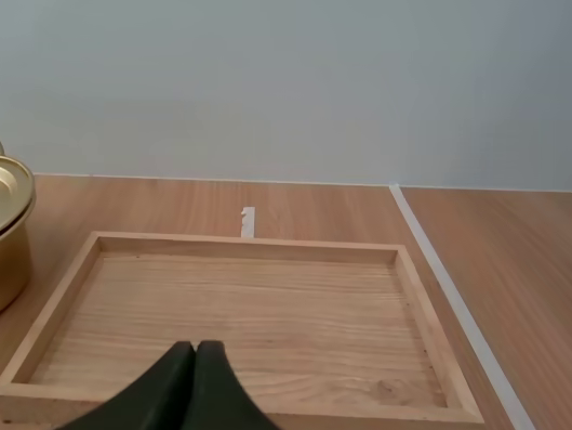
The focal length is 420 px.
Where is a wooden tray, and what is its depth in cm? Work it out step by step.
Position in the image: (330, 328)
Endpoints: (31, 327), (450, 348)
Span in the image = √((450 − 31)² + (348 − 327)²) = 420 px
True span ≈ 26.0 cm
Depth = focal length × true span ÷ span in the image = 420 × 26.0 ÷ 420 = 26.0 cm
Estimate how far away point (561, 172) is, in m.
0.46
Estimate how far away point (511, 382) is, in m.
0.26
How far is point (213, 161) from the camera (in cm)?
47.0
